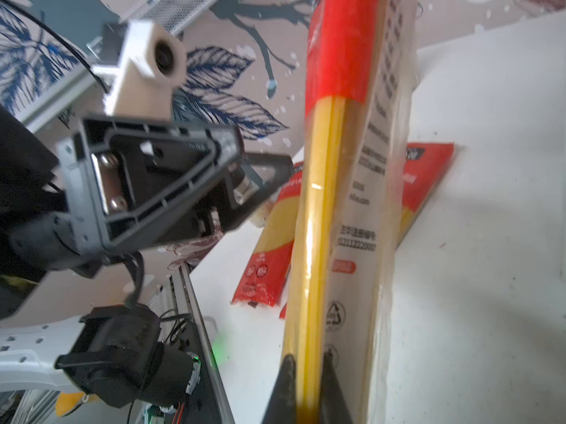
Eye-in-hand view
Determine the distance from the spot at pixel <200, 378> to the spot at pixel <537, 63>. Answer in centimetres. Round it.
Around 61cm, point to point.
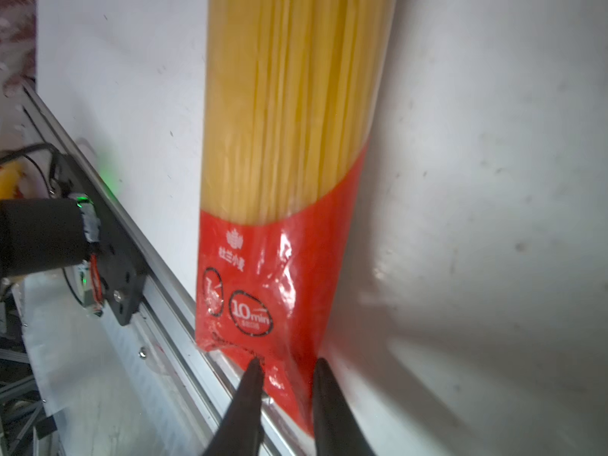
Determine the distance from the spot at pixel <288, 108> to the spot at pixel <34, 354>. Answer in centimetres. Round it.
Around 77cm, point to point.
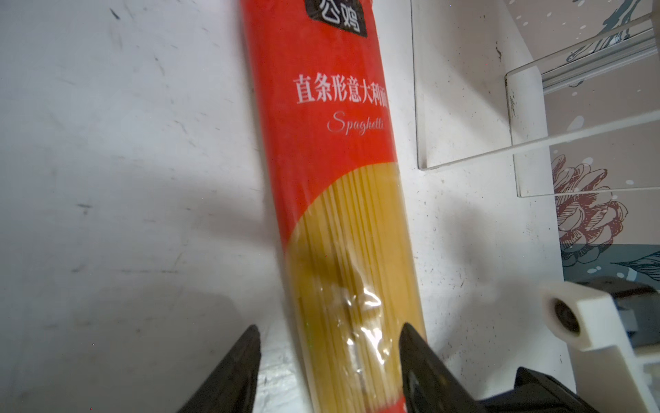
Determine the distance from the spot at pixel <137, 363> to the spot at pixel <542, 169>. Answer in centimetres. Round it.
Around 70cm, point to point.
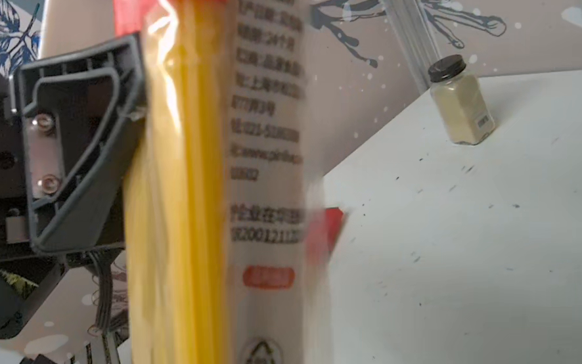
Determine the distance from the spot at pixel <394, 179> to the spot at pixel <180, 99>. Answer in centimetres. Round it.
Around 61cm, point to point.
